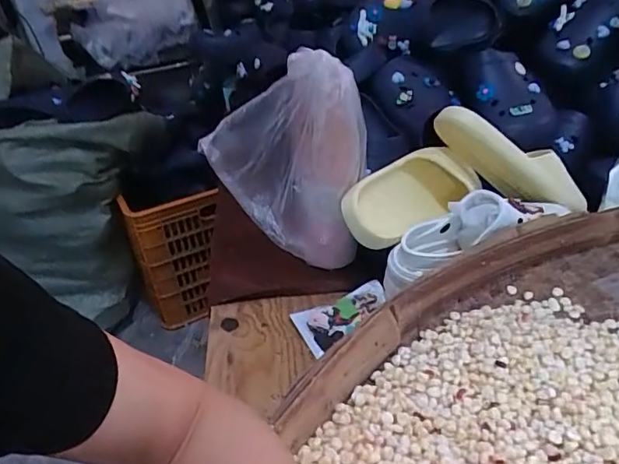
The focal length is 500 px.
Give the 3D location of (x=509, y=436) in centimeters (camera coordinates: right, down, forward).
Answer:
(15.5, 15.8, 38.5)

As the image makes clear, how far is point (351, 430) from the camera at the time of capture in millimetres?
394

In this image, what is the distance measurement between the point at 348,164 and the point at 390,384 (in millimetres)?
240

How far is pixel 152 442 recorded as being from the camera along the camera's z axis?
0.935 ft

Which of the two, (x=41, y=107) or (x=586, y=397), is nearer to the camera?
(x=586, y=397)

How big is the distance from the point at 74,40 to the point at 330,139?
1735 millimetres

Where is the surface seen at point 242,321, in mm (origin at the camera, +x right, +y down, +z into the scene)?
(-77, 104, 573)

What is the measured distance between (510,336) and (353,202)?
0.21 metres

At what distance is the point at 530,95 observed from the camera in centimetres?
69.0

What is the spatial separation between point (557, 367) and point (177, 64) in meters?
1.94

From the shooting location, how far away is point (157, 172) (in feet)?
4.58

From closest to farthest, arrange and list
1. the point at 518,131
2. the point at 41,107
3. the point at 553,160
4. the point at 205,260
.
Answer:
the point at 553,160 → the point at 518,131 → the point at 41,107 → the point at 205,260

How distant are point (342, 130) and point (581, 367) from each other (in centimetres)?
31.6

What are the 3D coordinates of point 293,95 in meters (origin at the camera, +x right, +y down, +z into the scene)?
(-0.017, -0.145, 0.530)

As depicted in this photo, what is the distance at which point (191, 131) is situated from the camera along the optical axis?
157.1 cm

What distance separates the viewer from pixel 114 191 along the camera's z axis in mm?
1224

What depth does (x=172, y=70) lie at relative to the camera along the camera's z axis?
6.625 ft

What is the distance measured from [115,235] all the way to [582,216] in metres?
1.07

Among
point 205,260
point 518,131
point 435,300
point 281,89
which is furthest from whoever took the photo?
point 205,260

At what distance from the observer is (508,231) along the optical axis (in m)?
0.52

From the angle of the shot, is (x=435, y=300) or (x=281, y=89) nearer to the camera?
(x=435, y=300)

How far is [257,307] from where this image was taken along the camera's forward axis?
59.0 centimetres
